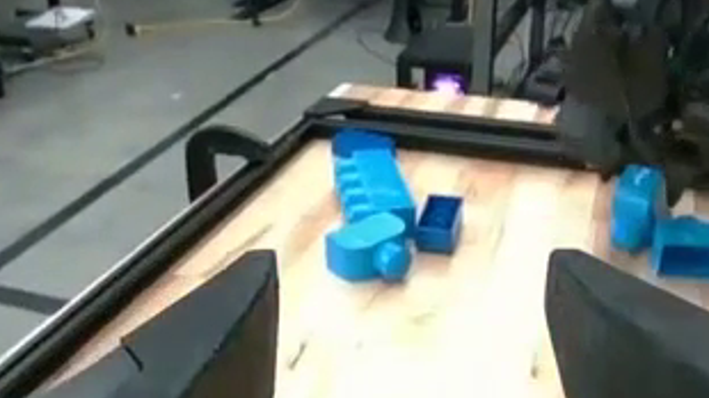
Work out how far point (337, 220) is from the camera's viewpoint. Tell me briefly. It's 0.68 m away.
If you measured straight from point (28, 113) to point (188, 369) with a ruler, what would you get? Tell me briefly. About 3.71 m.
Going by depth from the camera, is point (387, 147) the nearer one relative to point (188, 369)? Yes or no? No
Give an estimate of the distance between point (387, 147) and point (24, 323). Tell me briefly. roughly 1.58 m
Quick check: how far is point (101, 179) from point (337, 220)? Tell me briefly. My estimate is 2.31 m.
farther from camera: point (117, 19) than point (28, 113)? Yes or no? Yes
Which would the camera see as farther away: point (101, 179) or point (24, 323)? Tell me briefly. Farther: point (101, 179)
